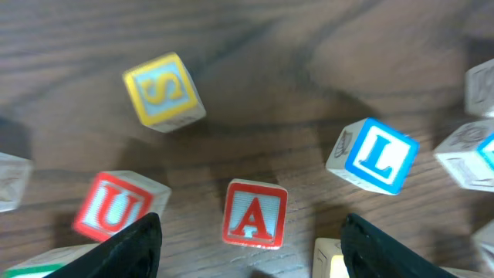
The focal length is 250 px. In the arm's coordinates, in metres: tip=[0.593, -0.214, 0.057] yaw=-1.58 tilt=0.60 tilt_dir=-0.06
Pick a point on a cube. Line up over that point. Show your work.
Cube: pixel (256, 199)
Where the gripper would land: (244, 217)
Error right in the picture ≈ 0.005 m
Error up in the picture ≈ 0.008 m
Picture right, in the arm's axes = (cos(yaw), sin(yaw)) = (cos(-1.58), sin(-1.58)) = (-0.009, -1.000)
Picture up, in the arm's axes = (-sin(yaw), cos(yaw)) = (1.000, -0.009)
Move = error right · picture right + error up · picture up = 0.005 · (-0.009, -1.000) + 0.008 · (1.000, -0.009) = (0.008, -0.005) m
New position = tip + move = (0.593, -0.214) + (0.008, -0.005) = (0.601, -0.219) m
Distance to move = √(0.008² + (-0.005)²) = 0.009 m
Already lined up (within 0.02 m)? 0.009 < 0.02, so yes
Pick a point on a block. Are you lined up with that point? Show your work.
Block: pixel (374, 151)
Where the gripper would land: (244, 217)
Error right in the picture ≈ 0.065 m
Error up in the picture ≈ 0.033 m
Picture right, in the arm's axes = (cos(yaw), sin(yaw)) = (cos(-1.58), sin(-1.58)) = (-0.009, -1.000)
Picture up, in the arm's axes = (-sin(yaw), cos(yaw)) = (1.000, -0.009)
Move = error right · picture right + error up · picture up = 0.065 · (-0.009, -1.000) + 0.033 · (1.000, -0.009) = (0.032, -0.065) m
New position = tip + move = (0.593, -0.214) + (0.032, -0.065) = (0.625, -0.279) m
Distance to move = √(0.032² + (-0.065)²) = 0.072 m
Lined up (within 0.02 m)? 0.072 ≥ 0.02, so no
